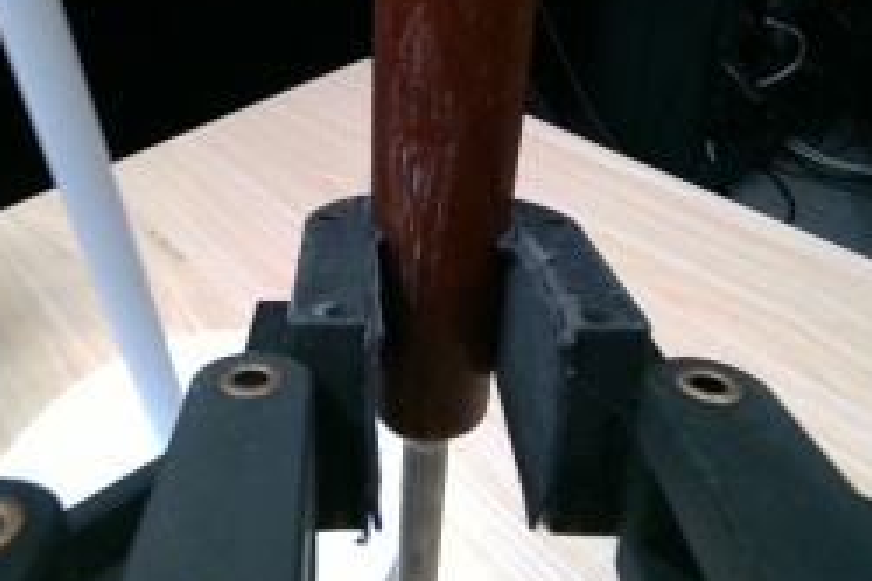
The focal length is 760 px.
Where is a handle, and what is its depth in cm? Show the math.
Position in the image: (457, 82)
Opposite edges: (371, 110), (522, 112)
Size in the image = sqrt((522 - 371)^2 + (112 - 110)^2) = 151 px
Actual size: about 1.7 cm
Depth = focal length * actual size / size in the image = 760 * 1.7 / 151 = 8.6 cm
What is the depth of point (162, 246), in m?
0.553
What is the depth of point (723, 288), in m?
0.462
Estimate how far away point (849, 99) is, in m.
1.737
